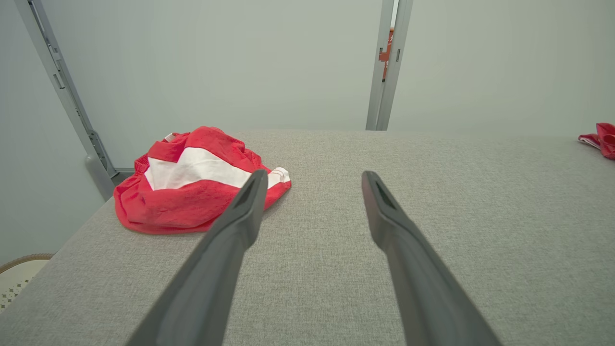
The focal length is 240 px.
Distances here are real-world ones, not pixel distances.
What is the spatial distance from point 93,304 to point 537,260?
0.41 m

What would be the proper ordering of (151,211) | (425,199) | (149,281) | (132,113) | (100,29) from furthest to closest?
(132,113) > (100,29) > (425,199) > (151,211) > (149,281)

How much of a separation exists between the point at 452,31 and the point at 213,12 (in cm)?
67.5

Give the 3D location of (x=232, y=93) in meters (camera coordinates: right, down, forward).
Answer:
(-0.242, -0.232, 0.744)

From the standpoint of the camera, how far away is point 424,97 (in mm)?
750

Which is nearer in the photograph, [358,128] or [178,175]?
[178,175]

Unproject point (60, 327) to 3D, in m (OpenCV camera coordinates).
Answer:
(-0.201, 0.131, 0.173)

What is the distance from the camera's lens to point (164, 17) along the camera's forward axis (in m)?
0.63

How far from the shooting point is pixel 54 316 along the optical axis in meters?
0.18

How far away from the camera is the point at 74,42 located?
25.76 inches

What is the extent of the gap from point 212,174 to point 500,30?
2.849 ft

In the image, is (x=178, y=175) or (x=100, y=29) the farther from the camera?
(x=100, y=29)

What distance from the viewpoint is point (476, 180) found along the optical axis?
1.058ft

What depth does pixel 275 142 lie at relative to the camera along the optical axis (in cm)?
43.3

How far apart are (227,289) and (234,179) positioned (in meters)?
0.20

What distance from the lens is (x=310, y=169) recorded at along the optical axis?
345 mm

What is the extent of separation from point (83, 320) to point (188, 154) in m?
0.16

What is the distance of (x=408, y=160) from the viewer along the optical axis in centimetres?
37.0

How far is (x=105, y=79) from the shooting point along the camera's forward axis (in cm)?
71.3

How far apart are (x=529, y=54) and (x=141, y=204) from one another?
1.03 metres

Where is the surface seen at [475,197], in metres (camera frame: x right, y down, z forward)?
(0.213, 0.039, 0.293)

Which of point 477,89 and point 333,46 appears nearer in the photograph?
point 333,46

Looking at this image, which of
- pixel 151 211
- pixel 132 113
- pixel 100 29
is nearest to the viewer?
pixel 151 211
